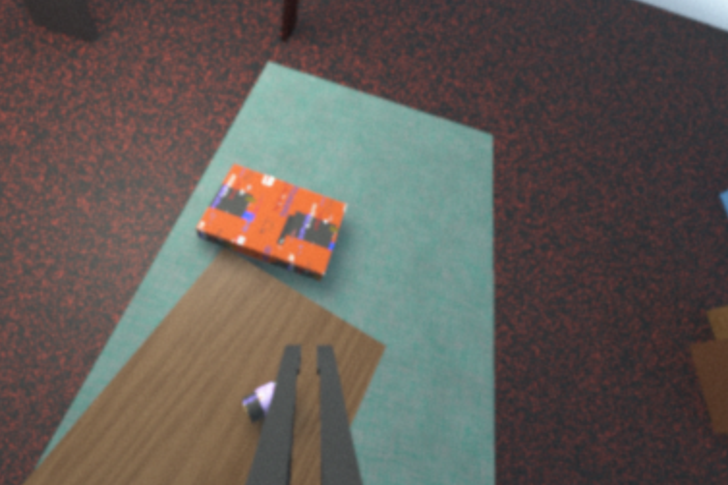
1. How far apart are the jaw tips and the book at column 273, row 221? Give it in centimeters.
Around 39.7 cm to the book at column 273, row 221.
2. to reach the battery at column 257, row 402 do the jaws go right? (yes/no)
no
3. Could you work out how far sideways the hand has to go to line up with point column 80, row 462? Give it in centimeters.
For point column 80, row 462: 26.4 cm to the left.
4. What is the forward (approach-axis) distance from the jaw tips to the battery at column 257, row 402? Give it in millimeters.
Still 178 mm.
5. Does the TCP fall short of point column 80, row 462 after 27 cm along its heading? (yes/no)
no
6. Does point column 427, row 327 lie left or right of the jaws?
It's right for point column 427, row 327.
